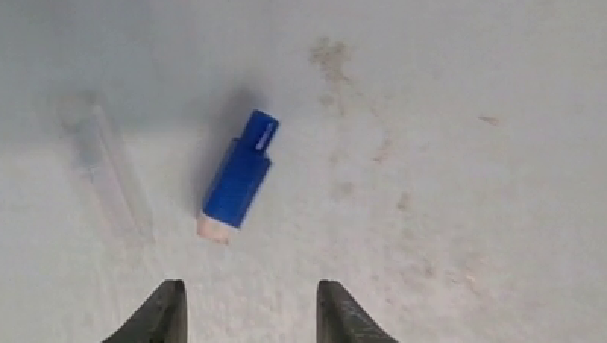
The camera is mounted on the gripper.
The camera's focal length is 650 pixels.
- depth at the spot at column 131, row 304: 20.4 centimeters.
- the spot at column 167, row 166 observed depth: 19.6 centimeters.
- camera range to the spot at column 211, row 234: 20.4 centimeters.
- the spot at column 460, row 333 depth value: 23.1 centimeters.
- distance from the spot at column 477, row 38 to the spot at column 167, row 166: 10.2 centimeters.
- the spot at column 477, row 38 observed depth: 20.6 centimeters.
